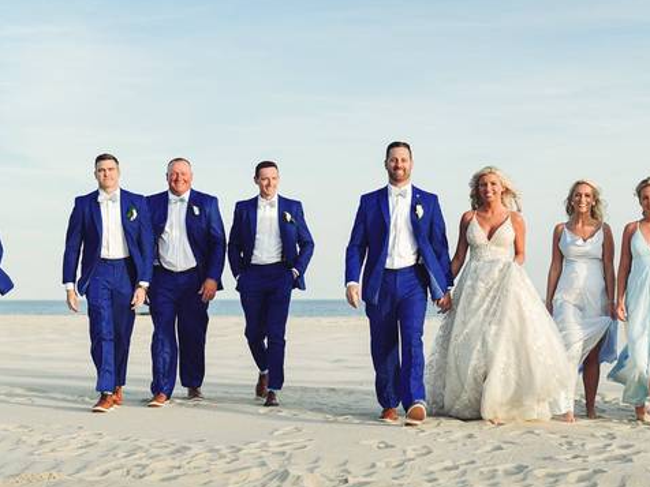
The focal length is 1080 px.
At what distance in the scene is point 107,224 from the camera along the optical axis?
32.3ft

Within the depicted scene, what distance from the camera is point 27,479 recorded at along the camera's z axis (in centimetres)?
642

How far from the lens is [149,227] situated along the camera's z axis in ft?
32.9

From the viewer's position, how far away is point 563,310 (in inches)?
354

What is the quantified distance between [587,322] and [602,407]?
1.29m

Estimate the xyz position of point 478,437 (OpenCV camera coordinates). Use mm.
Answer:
(1115, 1405, 7807)

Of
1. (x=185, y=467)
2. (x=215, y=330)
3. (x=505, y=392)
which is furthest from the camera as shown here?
(x=215, y=330)

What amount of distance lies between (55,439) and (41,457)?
740 mm

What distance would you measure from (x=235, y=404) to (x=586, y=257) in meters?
3.58

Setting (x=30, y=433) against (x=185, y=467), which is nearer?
(x=185, y=467)

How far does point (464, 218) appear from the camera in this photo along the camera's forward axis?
29.1ft

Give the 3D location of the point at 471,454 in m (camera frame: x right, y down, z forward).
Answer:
(0.97, 1.39, 7.09)

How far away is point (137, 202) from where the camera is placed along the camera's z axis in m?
9.95

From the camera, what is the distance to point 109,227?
9850mm

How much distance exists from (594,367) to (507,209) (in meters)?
1.57

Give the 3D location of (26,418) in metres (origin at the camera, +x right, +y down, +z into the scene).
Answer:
(-2.51, 1.47, 9.34)

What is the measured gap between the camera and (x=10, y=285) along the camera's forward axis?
9483mm

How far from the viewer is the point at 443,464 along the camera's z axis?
6.78m

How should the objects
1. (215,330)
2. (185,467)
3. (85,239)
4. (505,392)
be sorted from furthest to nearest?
1. (215,330)
2. (85,239)
3. (505,392)
4. (185,467)

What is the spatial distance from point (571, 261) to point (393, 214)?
61.7 inches

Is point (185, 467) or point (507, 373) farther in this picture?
point (507, 373)

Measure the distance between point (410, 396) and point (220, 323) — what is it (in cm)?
1965
